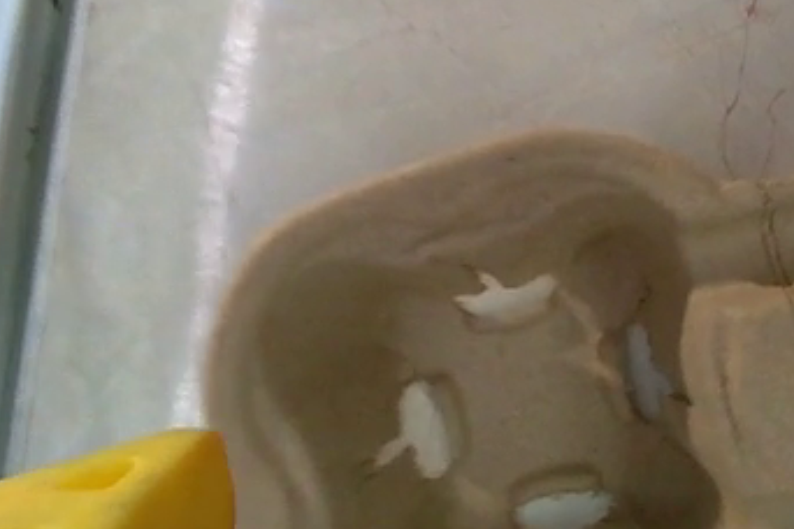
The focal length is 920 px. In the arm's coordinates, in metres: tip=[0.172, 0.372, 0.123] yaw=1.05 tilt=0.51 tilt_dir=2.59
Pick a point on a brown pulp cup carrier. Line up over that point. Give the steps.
Brown pulp cup carrier: at (567, 483)
Spot straight below the gripper: (539, 323)
Gap right in the picture ~ 0.006 m
Gap up in the picture ~ -0.035 m
Picture right, in the arm's axes = (cos(yaw), sin(yaw)) = (cos(1.05), sin(1.05)) = (0.498, 0.867)
Picture up, in the arm's axes = (-sin(yaw), cos(yaw)) = (-0.867, 0.498)
Move = gap right * picture right + gap up * picture up = 0.006 * (0.498, 0.867) + (-0.035) * (-0.867, 0.498) = (0.033, -0.012) m
New position = tip + move = (0.172, 0.372) + (0.033, -0.012) = (0.205, 0.360) m
Length of the move = sqrt(0.033**2 + (-0.012)**2) = 0.035 m
Lined up before the move (within 0.02 m)? 0.035 >= 0.02, so no
